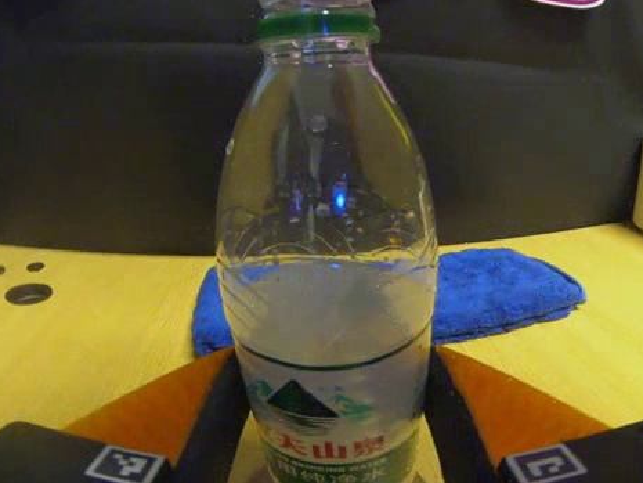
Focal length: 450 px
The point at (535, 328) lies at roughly 0.33 m from the camera.
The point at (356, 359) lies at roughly 0.10 m from the camera.
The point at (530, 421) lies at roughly 0.09 m from the camera.
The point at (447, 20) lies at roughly 0.36 m from the camera.
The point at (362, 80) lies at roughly 0.09 m from the camera.
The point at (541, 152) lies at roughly 0.47 m from the camera.
